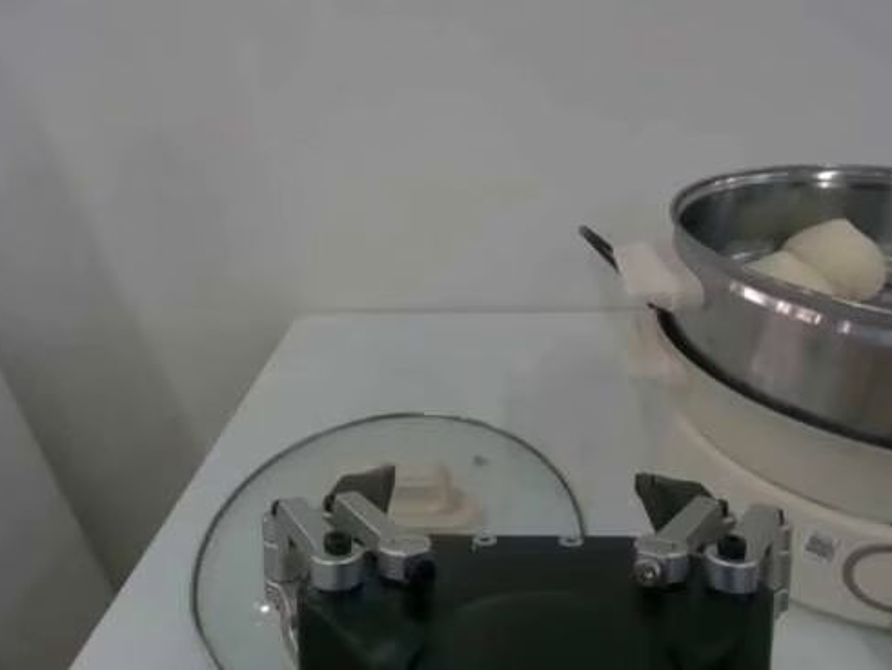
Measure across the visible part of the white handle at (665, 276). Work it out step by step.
Actual span ≈ 4.8 cm
Edges: (621, 276), (696, 276)
Apparent span = 696 - 621 = 75 px
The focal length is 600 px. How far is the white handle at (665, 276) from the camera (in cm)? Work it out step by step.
Distance from the camera = focal length · actual span / apparent span = 600 · 4.8 / 75 = 38.4 cm
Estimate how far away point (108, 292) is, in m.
0.748
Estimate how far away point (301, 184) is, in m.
0.682
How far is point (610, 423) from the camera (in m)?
0.573
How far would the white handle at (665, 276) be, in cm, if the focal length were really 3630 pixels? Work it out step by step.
Distance from the camera = focal length · actual span / apparent span = 3630 · 4.8 / 75 = 232.3 cm
